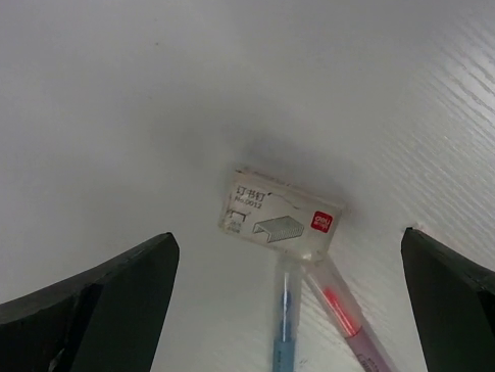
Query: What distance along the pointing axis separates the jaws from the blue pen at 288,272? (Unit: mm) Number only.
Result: 17
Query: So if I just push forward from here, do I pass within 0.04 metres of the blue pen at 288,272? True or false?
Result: false
